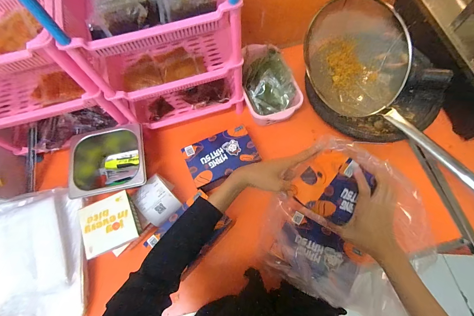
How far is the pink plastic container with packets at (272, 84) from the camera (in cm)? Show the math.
Edge pixels: (247, 45), (284, 120)
Actual size ≈ 23.3 cm
Size in the image = √((284 - 247)² + (120 - 45)²) = 84 px
Focal length ≈ 240 px
Distance from the camera = focal length × actual size / size in the image = 240 × 23.3 / 84 = 66.6 cm
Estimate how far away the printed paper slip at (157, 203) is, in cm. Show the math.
Edge pixels: (142, 185), (169, 217)
Actual size ≈ 10.1 cm
Size in the image = √((169 - 142)² + (217 - 185)²) = 42 px
Distance from the camera = focal length × actual size / size in the image = 240 × 10.1 / 42 = 57.7 cm
